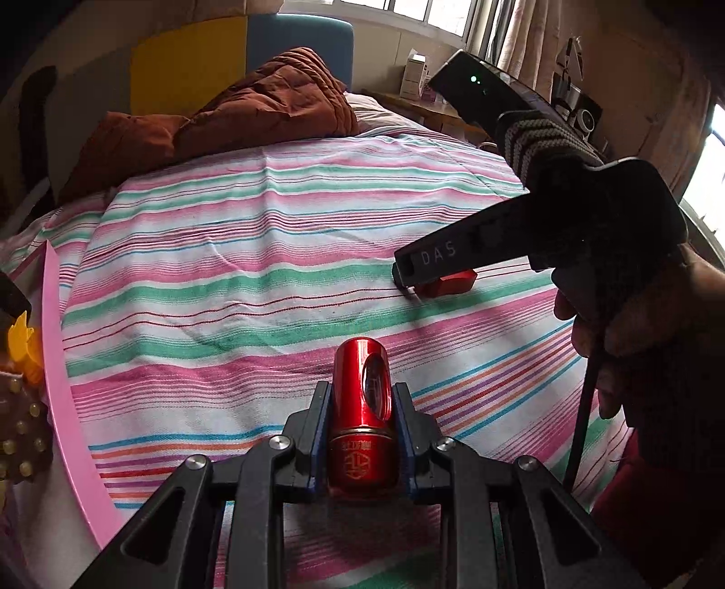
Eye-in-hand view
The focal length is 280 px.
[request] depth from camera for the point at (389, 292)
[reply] The camera is 0.182 m from the point at (389, 292).
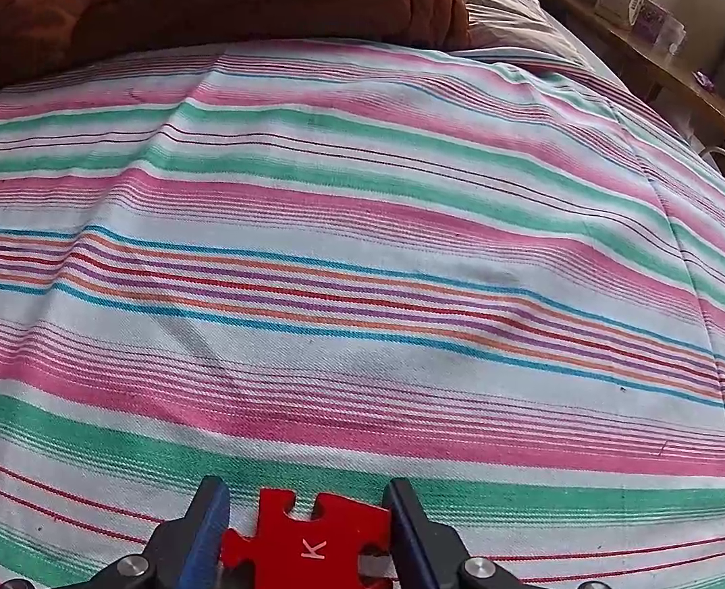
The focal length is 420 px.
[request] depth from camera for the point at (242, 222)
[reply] The camera is 0.162 m from the point at (242, 222).
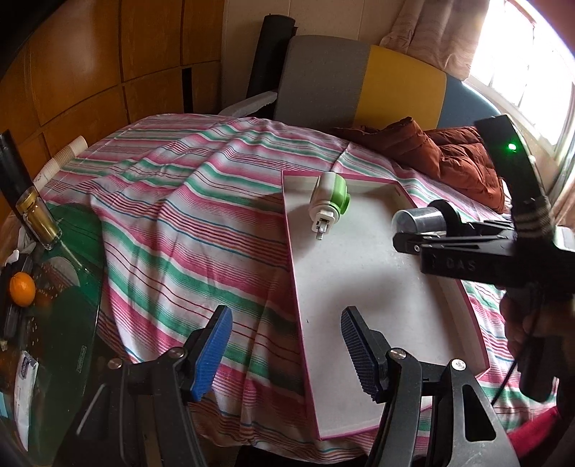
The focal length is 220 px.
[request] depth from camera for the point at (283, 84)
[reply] The camera is 0.793 m from the point at (283, 84).
